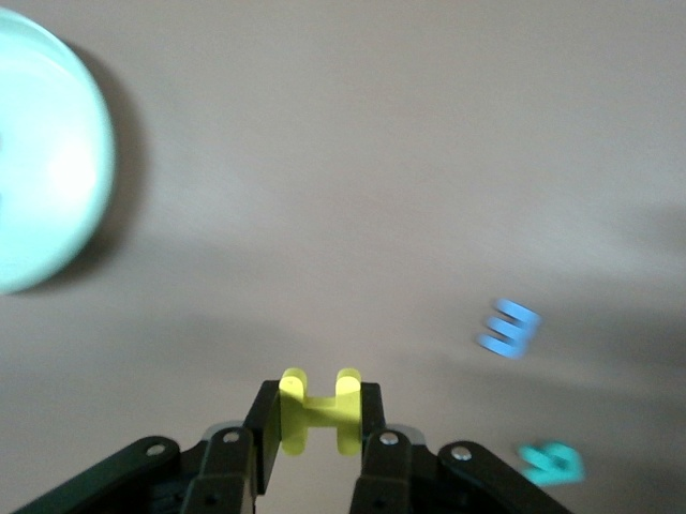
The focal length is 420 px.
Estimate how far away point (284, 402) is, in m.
0.144
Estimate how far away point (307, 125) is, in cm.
29.6
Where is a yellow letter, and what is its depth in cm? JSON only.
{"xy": [319, 407], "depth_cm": 14.3}
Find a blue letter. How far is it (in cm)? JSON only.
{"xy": [509, 329], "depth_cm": 28.4}
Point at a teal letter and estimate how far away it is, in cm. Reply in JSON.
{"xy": [552, 462], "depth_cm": 28.2}
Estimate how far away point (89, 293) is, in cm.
31.1
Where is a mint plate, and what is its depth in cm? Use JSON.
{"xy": [43, 150], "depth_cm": 30.5}
